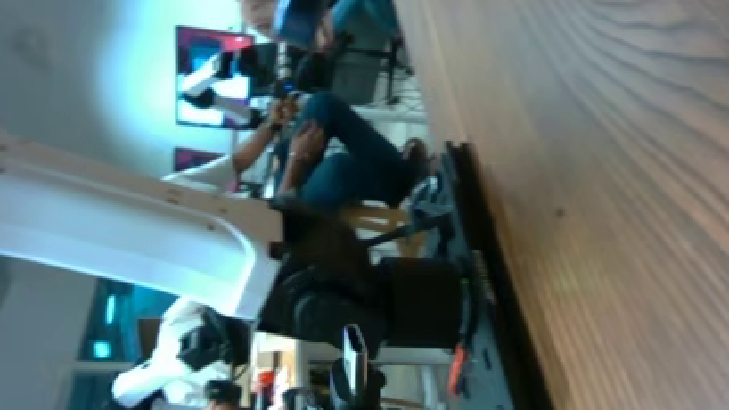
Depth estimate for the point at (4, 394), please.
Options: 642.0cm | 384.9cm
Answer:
384.9cm
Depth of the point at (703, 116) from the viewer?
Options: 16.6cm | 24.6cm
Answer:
24.6cm
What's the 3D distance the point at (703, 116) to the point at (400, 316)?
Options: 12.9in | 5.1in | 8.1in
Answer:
8.1in
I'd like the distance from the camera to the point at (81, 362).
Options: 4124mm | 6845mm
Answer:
4124mm
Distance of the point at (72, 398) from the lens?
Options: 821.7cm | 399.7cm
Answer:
399.7cm
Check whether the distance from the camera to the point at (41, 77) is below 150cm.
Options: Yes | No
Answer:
No
